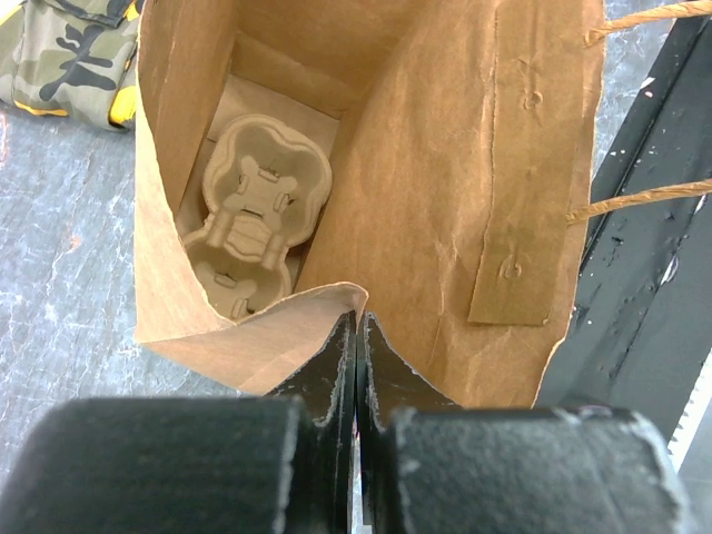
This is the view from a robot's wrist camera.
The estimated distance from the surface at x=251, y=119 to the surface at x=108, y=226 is 22 centimeters.
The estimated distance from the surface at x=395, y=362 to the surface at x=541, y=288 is 8 centimeters.
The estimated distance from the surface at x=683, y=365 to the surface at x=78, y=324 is 56 centimeters.
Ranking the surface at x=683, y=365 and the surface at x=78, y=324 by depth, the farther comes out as the surface at x=78, y=324.
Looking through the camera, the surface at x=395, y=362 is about 10 centimeters away.
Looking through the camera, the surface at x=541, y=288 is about 15 centimeters away.
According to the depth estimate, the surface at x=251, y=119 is 37 centimeters from the camera.
